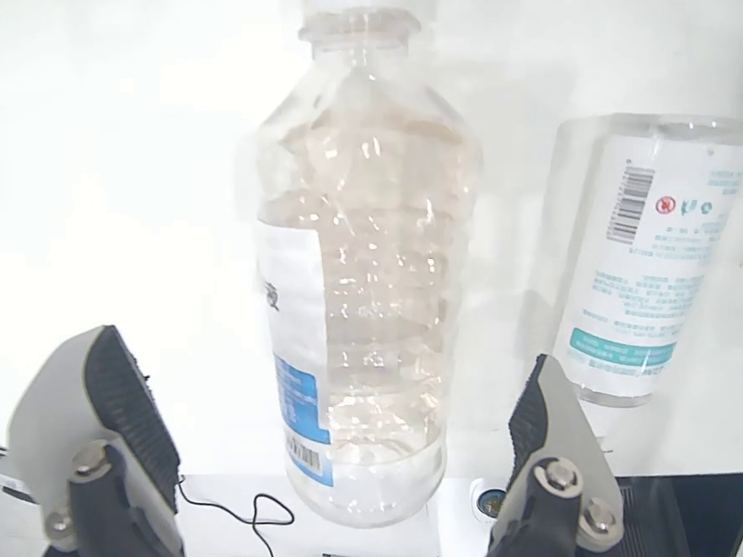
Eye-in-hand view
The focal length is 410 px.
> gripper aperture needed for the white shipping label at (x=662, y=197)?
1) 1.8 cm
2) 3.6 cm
2
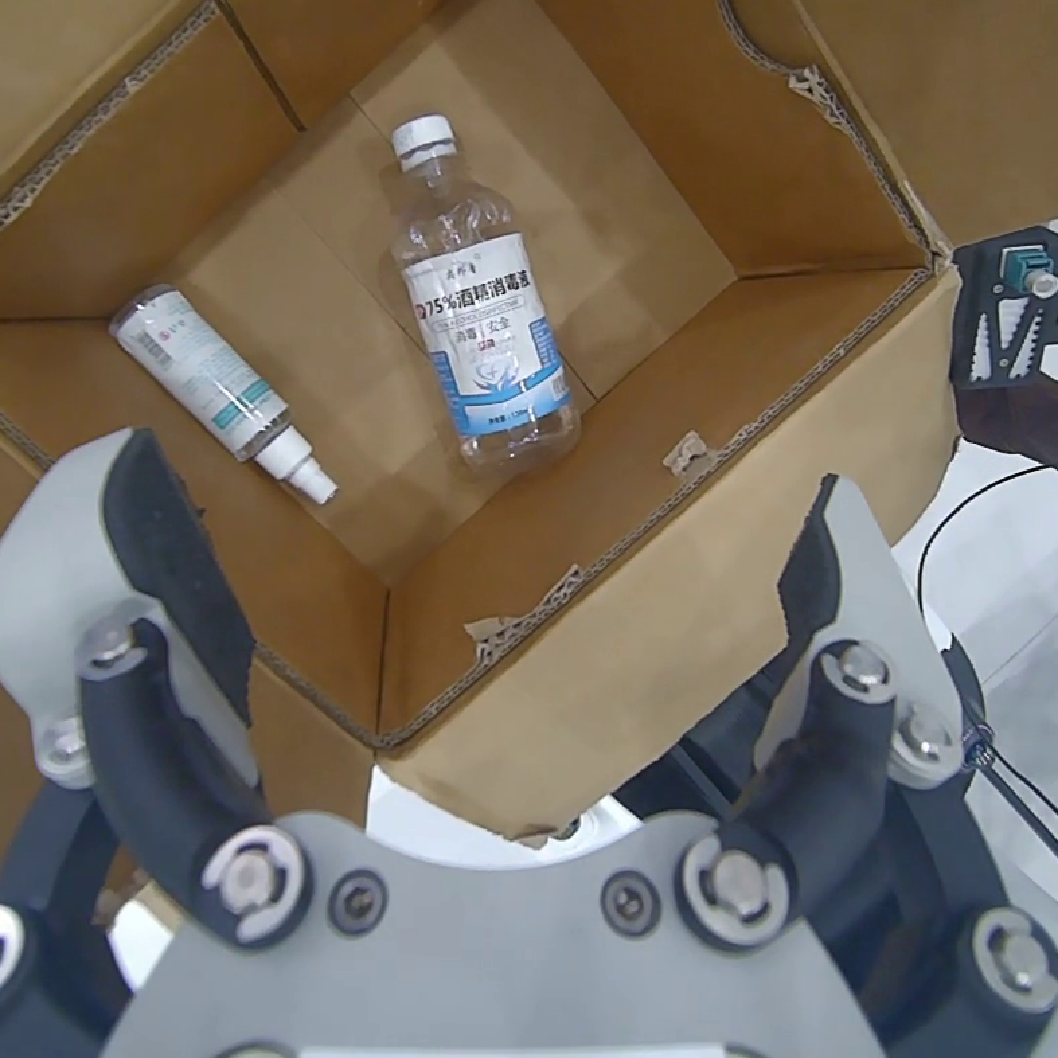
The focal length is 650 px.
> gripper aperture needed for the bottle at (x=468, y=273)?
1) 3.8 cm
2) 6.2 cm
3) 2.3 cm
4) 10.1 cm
2
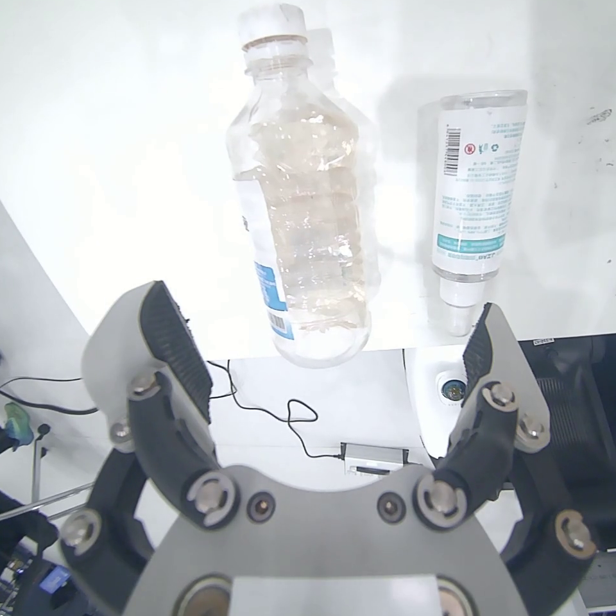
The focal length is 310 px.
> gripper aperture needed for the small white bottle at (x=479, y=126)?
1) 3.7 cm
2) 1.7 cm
1
